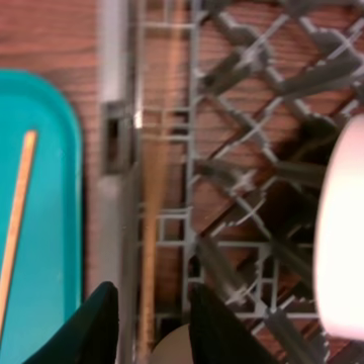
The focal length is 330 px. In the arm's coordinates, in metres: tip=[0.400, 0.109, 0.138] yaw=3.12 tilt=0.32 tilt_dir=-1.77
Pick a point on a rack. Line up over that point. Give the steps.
Rack: pixel (115, 60)
Where the gripper would land: (143, 211)
Gap right in the image ≈ -0.013 m
Gap up in the image ≈ 0.078 m
Image right, in the arm's axes = (cos(yaw), sin(yaw)) = (cos(3.12), sin(3.12)) = (-1.000, 0.022)
Image up, in the arm's axes = (-sin(yaw), cos(yaw)) = (-0.022, -1.000)
Move = gap right · image right + gap up · image up = -0.013 · (-1.000, 0.022) + 0.078 · (-0.022, -1.000) = (0.011, -0.078) m
Goal = tip + move = (0.400, 0.109) + (0.011, -0.078) = (0.411, 0.031) m
Distance to move = √(0.011² + (-0.078)²) = 0.079 m
Lined up before the move (within 0.02 m)? 0.079 ≥ 0.02, so no
